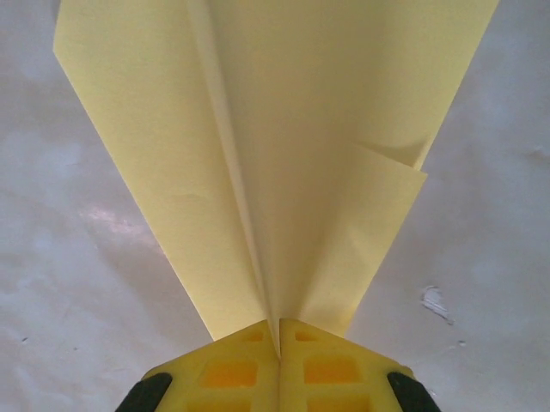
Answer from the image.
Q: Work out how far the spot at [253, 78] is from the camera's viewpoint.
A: 3.2 in
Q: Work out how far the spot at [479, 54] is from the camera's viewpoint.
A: 3.1 in
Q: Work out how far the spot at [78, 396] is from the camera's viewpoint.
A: 4.2 in
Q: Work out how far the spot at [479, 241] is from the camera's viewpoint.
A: 3.4 in
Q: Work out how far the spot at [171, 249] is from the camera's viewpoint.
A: 3.7 in
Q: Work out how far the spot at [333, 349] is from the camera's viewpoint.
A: 2.9 in
